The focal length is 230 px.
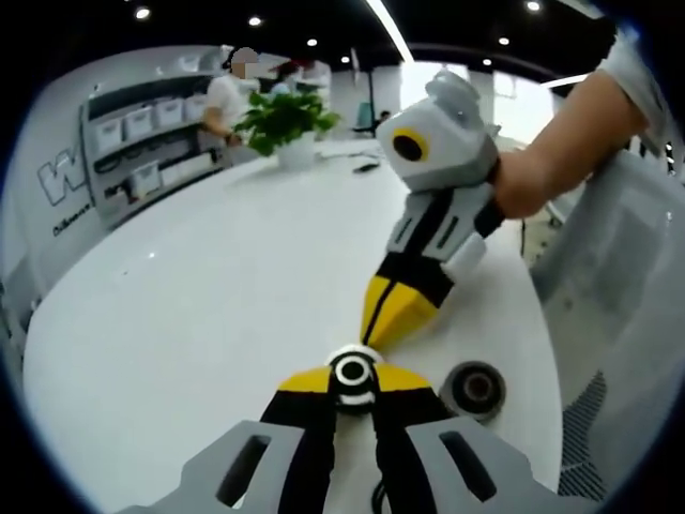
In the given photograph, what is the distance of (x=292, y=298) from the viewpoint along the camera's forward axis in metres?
0.205

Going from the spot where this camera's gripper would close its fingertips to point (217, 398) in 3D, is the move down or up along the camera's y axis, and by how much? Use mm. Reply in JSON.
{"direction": "down", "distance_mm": 37}

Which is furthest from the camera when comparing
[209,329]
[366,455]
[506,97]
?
[506,97]

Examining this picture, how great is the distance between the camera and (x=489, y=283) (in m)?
0.201

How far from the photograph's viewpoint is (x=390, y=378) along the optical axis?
3.69 inches

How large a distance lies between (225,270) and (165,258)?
0.165 m

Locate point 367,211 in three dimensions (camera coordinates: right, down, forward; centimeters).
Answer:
(2.9, -8.3, 35.8)

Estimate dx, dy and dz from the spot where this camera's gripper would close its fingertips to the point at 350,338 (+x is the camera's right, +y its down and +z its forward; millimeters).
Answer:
(-3, -2, 49)

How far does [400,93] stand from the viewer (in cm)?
353.3

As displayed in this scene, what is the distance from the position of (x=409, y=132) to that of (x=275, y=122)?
658mm

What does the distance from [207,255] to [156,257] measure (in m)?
0.139

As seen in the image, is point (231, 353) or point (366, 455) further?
point (231, 353)

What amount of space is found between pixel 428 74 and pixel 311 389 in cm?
518.5

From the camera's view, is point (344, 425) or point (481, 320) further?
point (481, 320)

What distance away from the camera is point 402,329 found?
135mm

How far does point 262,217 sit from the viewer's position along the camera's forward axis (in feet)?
1.235

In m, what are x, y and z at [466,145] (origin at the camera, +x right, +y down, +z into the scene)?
(0.072, -0.073, 0.114)

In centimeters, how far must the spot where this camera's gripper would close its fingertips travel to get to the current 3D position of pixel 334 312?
7.6

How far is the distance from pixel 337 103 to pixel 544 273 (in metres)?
4.866

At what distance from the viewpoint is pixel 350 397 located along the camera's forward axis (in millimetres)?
110

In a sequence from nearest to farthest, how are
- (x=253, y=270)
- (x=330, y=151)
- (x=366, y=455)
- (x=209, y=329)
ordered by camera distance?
(x=366, y=455) < (x=209, y=329) < (x=253, y=270) < (x=330, y=151)

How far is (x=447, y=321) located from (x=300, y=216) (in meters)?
0.279

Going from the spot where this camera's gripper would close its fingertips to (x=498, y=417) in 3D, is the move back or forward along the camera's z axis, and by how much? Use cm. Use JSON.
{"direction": "back", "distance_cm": 1.9}

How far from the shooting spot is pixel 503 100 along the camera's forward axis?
293.8 centimetres

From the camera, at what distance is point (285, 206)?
0.414 m

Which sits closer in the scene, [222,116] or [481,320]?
[481,320]

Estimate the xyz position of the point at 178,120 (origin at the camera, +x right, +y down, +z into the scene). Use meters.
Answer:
(-1.568, -1.309, 1.322)
